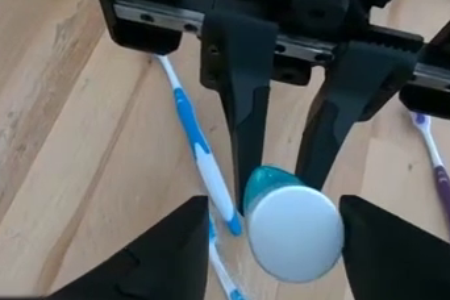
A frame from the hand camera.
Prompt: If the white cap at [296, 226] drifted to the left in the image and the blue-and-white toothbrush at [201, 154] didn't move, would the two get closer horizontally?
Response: yes

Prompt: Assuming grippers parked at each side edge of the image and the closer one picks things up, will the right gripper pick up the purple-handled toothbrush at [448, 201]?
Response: yes

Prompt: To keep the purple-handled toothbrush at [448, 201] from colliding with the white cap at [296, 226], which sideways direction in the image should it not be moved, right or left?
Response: left

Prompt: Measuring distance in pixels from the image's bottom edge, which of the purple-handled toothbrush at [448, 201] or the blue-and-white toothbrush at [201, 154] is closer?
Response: the purple-handled toothbrush

